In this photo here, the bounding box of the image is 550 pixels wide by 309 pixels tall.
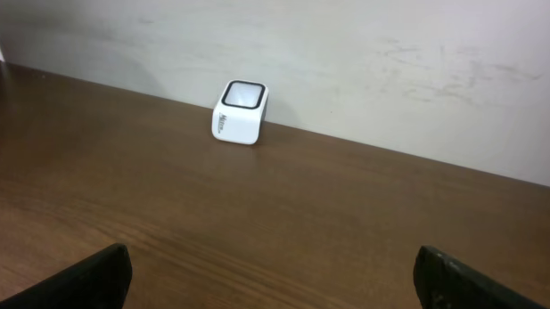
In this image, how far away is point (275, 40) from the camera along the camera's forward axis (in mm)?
589

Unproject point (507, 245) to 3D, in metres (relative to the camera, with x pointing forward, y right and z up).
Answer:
(0.384, 0.308, -0.121)

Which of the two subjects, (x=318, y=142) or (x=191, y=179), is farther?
(x=318, y=142)

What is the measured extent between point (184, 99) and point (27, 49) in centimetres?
50.9

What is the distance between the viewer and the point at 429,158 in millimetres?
594

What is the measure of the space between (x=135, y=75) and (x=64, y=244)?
53.5 cm

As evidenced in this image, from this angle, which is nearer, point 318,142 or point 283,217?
point 283,217

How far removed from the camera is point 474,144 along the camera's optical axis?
1.835ft

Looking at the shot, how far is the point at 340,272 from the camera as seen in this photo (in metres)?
0.31

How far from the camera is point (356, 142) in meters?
0.62

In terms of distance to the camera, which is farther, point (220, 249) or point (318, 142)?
point (318, 142)

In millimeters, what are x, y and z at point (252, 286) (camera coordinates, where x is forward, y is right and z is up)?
(286, -22, -131)

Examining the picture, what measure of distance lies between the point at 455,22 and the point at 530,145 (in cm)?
26.7

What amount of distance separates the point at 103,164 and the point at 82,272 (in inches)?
16.86

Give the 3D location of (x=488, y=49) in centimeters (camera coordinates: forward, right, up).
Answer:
(49.0, 36.1, 17.8)

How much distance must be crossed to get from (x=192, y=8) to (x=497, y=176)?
27.67 inches

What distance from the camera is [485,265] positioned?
34.7cm

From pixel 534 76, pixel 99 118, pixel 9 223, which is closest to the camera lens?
pixel 9 223

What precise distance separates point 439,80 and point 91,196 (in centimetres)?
59.6

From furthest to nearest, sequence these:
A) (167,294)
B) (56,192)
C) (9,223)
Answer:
(56,192) → (9,223) → (167,294)

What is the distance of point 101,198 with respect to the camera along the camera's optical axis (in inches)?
14.65

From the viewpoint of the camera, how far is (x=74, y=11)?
70.3cm

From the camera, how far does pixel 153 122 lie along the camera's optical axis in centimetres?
59.5
